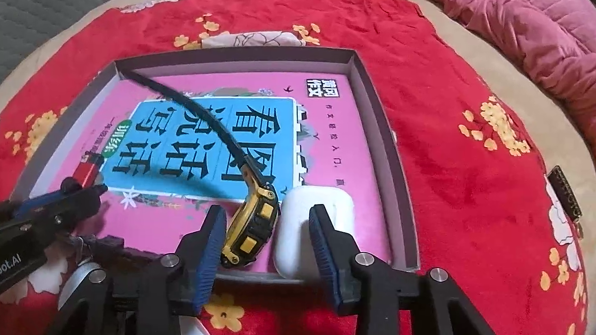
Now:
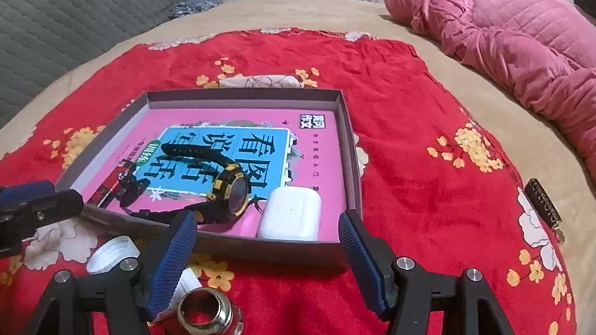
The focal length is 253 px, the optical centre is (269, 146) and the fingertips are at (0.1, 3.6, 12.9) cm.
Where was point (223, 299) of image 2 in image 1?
out of view
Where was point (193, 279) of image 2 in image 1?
[197, 331]
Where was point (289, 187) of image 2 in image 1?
[312, 186]
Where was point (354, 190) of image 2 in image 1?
[394, 185]
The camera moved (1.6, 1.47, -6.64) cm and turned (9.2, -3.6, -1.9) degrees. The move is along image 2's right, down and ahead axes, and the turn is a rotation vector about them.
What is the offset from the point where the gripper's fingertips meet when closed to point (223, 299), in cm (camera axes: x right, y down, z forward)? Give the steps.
Same point in image 1: out of view, so can't triangulate
Depth by eye ≈ 13.3 cm
Right of the camera ≈ -2.9 cm
Down from the camera ≈ 9.4 cm
Offset = (right, down, depth) - fingertips = (-2.9, 9.4, 13.3) - (0.1, 3.6, 12.9) = (-3.0, 5.8, 0.4) cm
Would closing now pinch that exact spot? no
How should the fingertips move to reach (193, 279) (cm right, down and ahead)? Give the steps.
Same point in image 1: (197, 331)
Lens distortion: too large to triangulate
Depth by eye ≈ 15.2 cm
Right of the camera ≈ -5.3 cm
Down from the camera ≈ 9.2 cm
Offset = (right, down, depth) - fingertips = (-5.3, 9.2, 15.2) - (0.1, 3.6, 12.9) = (-5.4, 5.6, 2.3) cm
Would closing now pinch that exact spot? no
